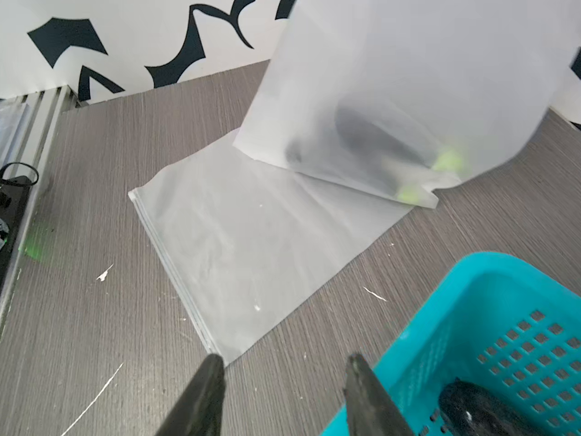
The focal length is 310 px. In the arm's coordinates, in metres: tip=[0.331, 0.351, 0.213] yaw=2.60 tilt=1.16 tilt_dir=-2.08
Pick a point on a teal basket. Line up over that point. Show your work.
Teal basket: at (504, 331)
Spot straight below the gripper: (311, 428)
Error right in the picture ≈ 0.139 m
Error up in the picture ≈ 0.048 m
Picture right, in the arm's axes = (cos(yaw), sin(yaw)) = (cos(2.60), sin(2.60)) = (-0.857, 0.516)
Picture up, in the arm's axes = (-sin(yaw), cos(yaw)) = (-0.516, -0.857)
Move = error right × picture right + error up × picture up = 0.139 × (-0.857, 0.516) + 0.048 × (-0.516, -0.857) = (-0.144, 0.031) m
Goal = tip + move = (0.331, 0.351) + (-0.144, 0.031) = (0.187, 0.382) m
Distance to move = √((-0.144)² + 0.031²) = 0.147 m
Lined up already (within 0.02 m)? 0.147 ≥ 0.02, so no
